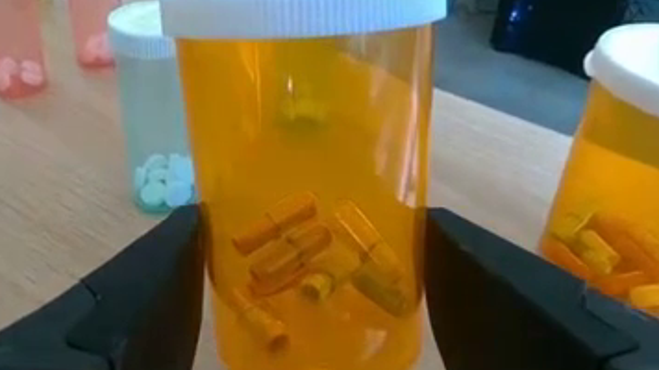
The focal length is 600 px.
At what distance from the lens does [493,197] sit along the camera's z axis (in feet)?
0.68

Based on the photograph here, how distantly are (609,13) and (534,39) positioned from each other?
325 mm

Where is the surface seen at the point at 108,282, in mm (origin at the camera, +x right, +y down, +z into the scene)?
(-27, 12, 72)

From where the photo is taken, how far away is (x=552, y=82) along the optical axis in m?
2.59

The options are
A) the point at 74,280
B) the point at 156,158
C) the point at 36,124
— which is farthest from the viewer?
the point at 36,124

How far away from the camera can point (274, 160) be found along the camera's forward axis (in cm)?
9.0

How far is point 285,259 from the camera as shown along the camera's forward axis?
0.09 metres

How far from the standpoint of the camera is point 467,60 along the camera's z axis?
2.70m

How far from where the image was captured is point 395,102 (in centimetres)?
9.0

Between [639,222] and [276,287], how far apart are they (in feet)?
0.36

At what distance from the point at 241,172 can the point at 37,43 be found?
18.8 centimetres

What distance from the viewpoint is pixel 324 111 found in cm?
8.7

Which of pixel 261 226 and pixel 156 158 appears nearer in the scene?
pixel 261 226

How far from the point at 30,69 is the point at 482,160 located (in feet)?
0.60

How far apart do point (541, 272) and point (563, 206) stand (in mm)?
104

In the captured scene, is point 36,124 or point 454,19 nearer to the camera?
point 36,124

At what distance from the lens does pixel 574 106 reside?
2.44 meters

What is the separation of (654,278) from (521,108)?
2.33 meters

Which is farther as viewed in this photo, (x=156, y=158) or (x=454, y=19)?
(x=454, y=19)

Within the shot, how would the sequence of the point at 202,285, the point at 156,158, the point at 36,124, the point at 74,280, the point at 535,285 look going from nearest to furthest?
the point at 535,285 < the point at 202,285 < the point at 74,280 < the point at 156,158 < the point at 36,124

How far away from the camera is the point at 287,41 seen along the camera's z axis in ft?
0.27

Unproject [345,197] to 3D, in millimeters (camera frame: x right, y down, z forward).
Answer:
(2, 2, 93)

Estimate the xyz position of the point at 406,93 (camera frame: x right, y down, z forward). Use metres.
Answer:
(0.011, -0.014, 0.091)
